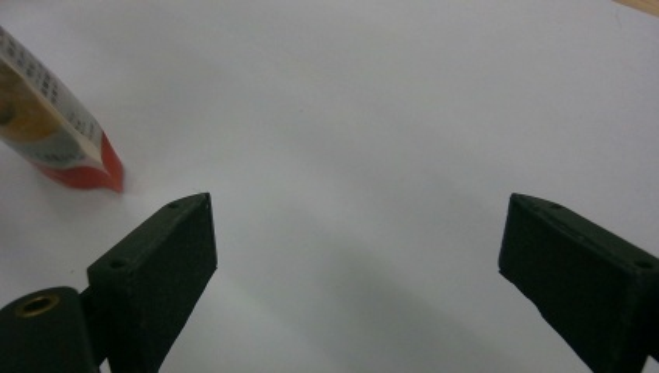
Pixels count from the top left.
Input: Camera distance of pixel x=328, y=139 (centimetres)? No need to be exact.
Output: ~18 cm.
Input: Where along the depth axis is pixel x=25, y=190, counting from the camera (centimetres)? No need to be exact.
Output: ~16 cm.
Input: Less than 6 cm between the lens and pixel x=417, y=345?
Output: No.
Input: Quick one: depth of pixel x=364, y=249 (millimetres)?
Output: ~153 mm.
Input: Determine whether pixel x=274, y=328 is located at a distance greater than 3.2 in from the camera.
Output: Yes.
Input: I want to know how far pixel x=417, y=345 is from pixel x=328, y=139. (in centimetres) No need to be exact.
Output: ~11 cm.
